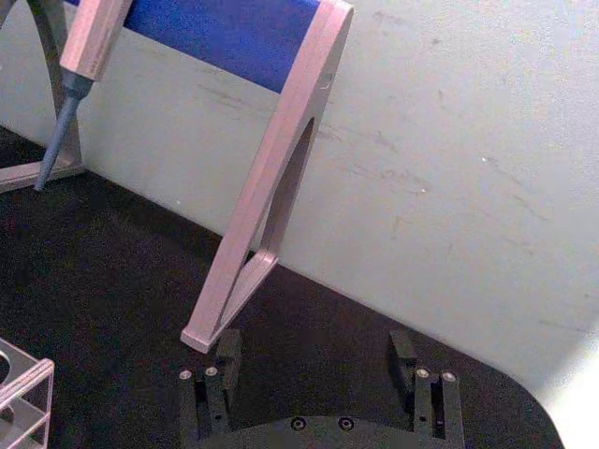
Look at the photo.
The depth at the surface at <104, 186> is forty-six centimetres.
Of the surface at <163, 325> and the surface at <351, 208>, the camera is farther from the surface at <351, 208>.
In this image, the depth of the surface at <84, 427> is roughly twenty-two centimetres.
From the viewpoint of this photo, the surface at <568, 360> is forty centimetres away.
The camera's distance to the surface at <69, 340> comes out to twenty-six centimetres.
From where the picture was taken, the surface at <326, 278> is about forty-five centimetres away.
